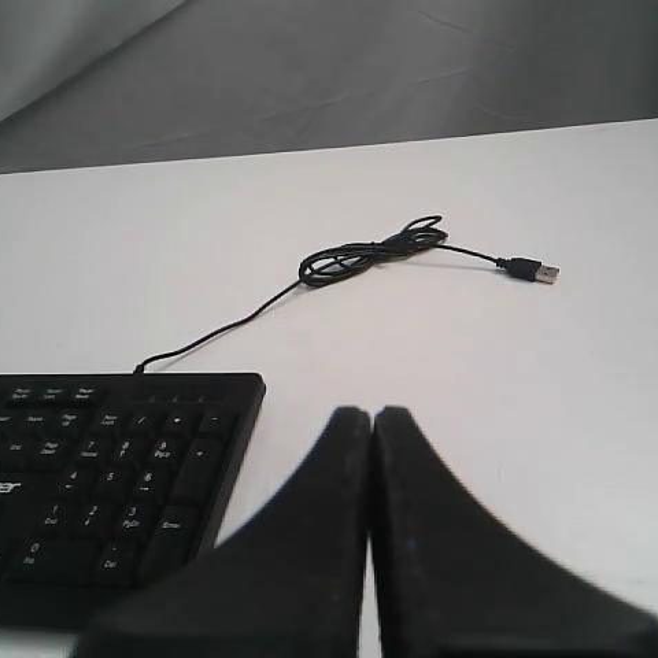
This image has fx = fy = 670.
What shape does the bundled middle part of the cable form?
The bundled part of the cable forms elongated, overlapping loops.

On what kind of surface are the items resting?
The items are resting on a flat, white surface that resembles a tabletop.

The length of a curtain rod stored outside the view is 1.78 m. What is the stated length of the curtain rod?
1.78 m

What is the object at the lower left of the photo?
A black computer keyboard

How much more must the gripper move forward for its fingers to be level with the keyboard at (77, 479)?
17.7cm

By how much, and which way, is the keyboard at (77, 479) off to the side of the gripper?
left by 13.6cm

